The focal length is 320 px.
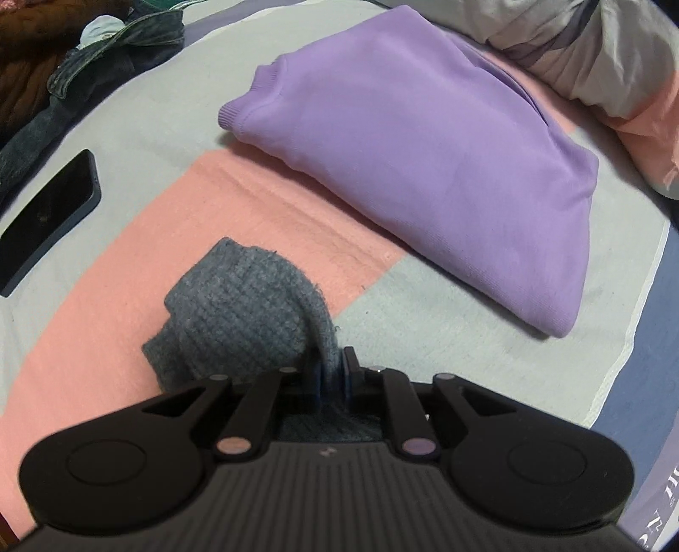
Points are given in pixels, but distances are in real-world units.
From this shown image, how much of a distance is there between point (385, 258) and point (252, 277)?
0.073 meters

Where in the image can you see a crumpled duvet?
(594, 55)

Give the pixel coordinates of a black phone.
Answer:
[46, 216]

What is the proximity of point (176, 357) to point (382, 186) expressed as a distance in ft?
0.447

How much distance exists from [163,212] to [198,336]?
101 millimetres

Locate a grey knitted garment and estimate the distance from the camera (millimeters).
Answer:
(241, 306), 131 millimeters

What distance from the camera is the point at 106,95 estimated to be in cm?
22.6

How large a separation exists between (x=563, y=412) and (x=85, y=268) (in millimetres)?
331

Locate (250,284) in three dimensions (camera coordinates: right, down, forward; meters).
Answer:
(-0.034, 0.003, 0.134)

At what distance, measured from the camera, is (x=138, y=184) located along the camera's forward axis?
0.618 ft

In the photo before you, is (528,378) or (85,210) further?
(85,210)

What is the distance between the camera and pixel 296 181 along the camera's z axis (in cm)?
18.3

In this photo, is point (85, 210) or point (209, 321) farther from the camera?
point (85, 210)

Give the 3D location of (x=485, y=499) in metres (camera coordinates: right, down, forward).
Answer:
(0.028, 0.039, 0.040)

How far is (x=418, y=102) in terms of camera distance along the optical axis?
6.17 inches

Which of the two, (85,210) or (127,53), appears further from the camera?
(127,53)

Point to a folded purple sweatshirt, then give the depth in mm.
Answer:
[424,161], 157 mm

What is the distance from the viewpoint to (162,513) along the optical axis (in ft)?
0.117

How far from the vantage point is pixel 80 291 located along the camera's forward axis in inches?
6.59

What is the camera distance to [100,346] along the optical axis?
0.157 m

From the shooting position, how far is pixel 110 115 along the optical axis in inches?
8.41
